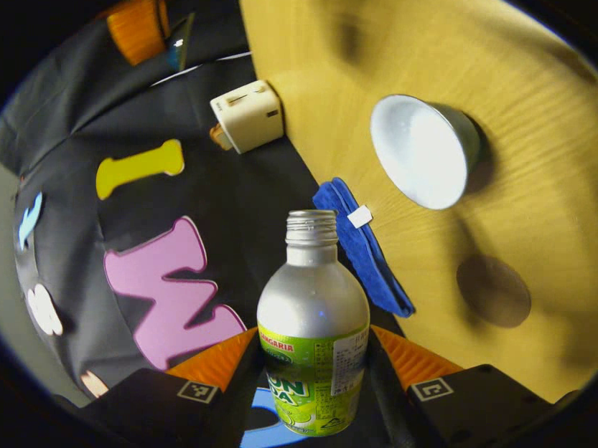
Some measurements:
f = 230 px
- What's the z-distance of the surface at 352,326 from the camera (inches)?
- 3.7 in.
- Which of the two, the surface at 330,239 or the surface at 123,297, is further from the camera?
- The surface at 123,297.
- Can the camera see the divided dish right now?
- No.
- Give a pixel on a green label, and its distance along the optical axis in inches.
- 306,383, 3.5 in
